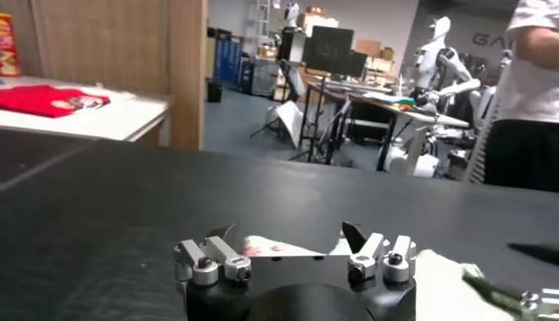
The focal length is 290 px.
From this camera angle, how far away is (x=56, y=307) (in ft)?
0.777

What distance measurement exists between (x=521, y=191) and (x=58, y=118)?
1.120 metres

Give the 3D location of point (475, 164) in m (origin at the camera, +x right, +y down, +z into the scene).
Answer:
(0.993, 0.015, 1.444)

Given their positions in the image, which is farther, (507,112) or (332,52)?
(332,52)

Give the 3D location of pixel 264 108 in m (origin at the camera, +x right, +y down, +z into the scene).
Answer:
(-0.285, -0.955, 5.200)

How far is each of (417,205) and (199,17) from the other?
824 millimetres

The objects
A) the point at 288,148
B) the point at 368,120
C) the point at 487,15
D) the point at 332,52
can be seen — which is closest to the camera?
the point at 332,52

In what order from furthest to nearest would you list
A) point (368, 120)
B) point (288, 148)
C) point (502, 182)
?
point (368, 120) > point (288, 148) > point (502, 182)

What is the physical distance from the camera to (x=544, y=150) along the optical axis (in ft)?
2.780

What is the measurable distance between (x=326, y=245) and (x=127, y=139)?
1.836 ft

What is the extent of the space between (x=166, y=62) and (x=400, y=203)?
120.8cm

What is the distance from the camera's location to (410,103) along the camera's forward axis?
1.826 metres

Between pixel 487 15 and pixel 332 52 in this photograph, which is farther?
pixel 487 15

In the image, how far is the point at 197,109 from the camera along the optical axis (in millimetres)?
1015

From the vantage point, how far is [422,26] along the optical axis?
6.374 m

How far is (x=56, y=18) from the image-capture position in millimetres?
1123

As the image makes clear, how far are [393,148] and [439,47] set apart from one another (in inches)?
39.14

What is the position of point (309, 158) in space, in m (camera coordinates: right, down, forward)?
(0.255, -0.026, 2.470)

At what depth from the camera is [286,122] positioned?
3221 millimetres

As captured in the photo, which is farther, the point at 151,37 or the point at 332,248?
the point at 151,37

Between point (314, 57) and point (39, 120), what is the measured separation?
1.880 m

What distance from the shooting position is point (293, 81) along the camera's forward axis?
3.703m

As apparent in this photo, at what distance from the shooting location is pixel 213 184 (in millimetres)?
485
